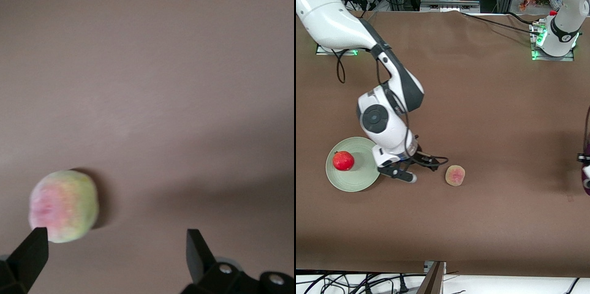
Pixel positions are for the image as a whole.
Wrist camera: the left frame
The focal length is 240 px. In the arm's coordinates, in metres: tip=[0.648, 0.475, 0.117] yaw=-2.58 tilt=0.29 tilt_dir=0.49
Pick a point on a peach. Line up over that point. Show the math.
Peach: at (64, 205)
Spot straight below the gripper: (153, 189)
Offset right in the image ≈ -0.079 m
Offset up in the image ≈ -0.005 m
Image right, in the arm's axes = (cos(yaw), sin(yaw)) = (cos(-2.58), sin(-2.58)) = (-0.846, -0.533)
Image up, in the arm's axes = (-sin(yaw), cos(yaw)) = (0.533, -0.846)
Move = offset right × image right + offset up × image up = -0.079 × (-0.846, -0.533) + (-0.005) × (0.533, -0.846) = (0.064, 0.046) m
Goal = tip + move = (0.648, 0.475) + (0.064, 0.046) = (0.712, 0.521) m
Distance to move = √(0.064² + 0.046²) = 0.079 m
Lined up before moving (within 0.02 m)? 0.079 ≥ 0.02, so no
